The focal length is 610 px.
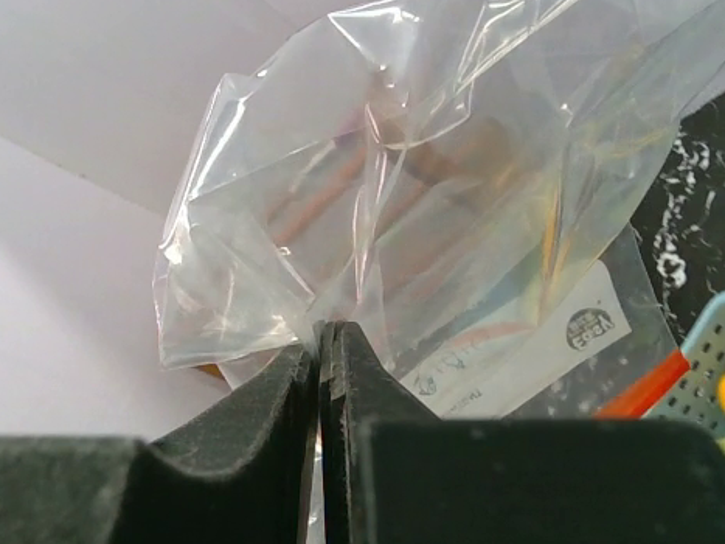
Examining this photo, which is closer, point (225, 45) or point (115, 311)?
point (225, 45)

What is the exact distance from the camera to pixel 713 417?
1.429 feet

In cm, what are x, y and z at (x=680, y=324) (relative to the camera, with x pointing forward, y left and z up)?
(53.3, -27.8, -4.5)

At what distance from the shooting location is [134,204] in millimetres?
935

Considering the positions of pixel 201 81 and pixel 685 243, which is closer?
pixel 685 243

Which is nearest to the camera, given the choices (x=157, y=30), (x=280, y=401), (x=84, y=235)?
(x=280, y=401)

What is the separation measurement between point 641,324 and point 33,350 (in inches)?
28.04

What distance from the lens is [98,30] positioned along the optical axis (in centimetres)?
70.6

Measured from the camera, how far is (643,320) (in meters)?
0.567

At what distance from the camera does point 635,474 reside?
3.3cm

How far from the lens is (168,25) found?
27.16 inches

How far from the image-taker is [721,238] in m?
0.537

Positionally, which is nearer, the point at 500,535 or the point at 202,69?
the point at 500,535

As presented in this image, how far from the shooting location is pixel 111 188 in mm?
935

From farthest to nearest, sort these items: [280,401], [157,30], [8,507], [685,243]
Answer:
[157,30], [685,243], [280,401], [8,507]

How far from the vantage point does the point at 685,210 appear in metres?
0.584

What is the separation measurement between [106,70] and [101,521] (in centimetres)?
82.7

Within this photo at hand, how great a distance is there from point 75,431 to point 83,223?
0.297 meters

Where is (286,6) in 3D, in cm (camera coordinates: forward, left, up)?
(65.1, 8.2, 28.5)

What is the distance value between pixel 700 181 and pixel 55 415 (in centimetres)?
77.7

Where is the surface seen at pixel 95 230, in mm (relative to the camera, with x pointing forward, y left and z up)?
(884, 390, 60)

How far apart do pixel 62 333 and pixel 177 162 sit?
0.279m

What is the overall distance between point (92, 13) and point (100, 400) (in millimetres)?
477
